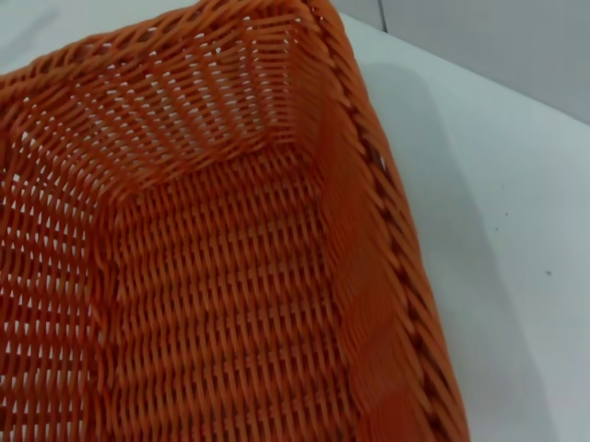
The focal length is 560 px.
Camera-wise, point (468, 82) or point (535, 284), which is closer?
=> point (535, 284)
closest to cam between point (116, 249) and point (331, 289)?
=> point (331, 289)
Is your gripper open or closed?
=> It can't be seen in view
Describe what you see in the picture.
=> An empty orange-brown woven basket sits on a white surface, seen from above.
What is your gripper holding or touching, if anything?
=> Can't tell; no gripper is visible
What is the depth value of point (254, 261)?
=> 30 cm
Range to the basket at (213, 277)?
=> 30 cm
